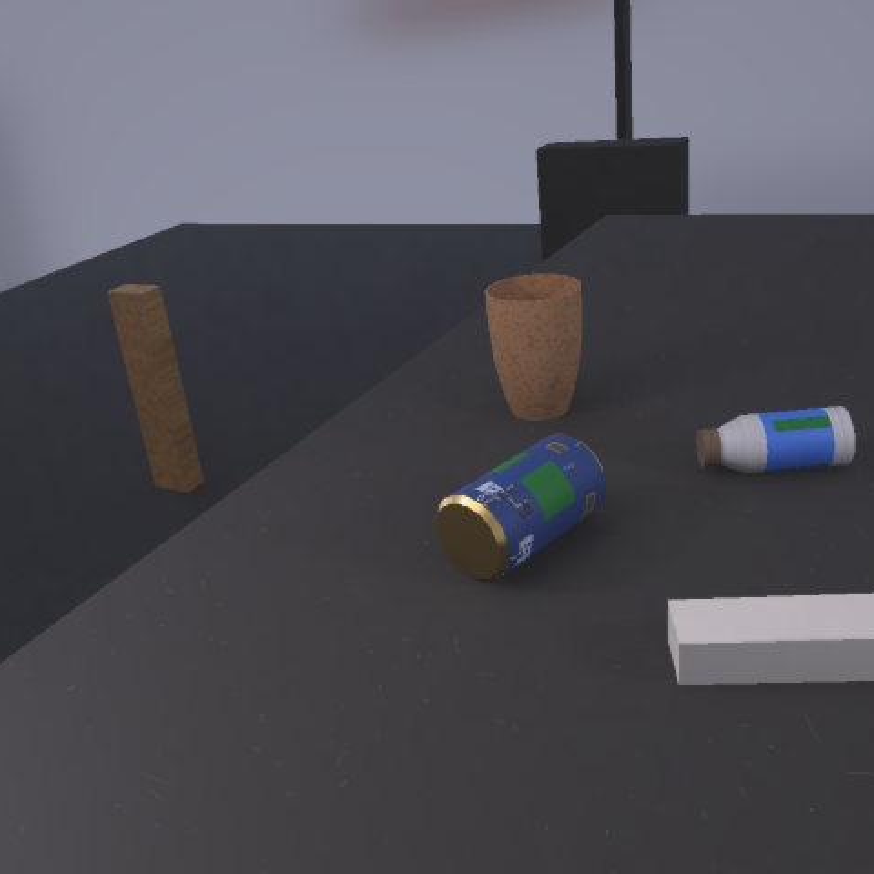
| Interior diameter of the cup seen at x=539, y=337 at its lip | 8cm |
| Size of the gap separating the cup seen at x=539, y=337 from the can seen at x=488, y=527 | 14cm |
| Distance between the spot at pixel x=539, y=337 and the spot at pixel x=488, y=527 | 27cm |
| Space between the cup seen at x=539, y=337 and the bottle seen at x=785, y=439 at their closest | 15cm |
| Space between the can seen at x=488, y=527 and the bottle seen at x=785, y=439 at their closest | 10cm |
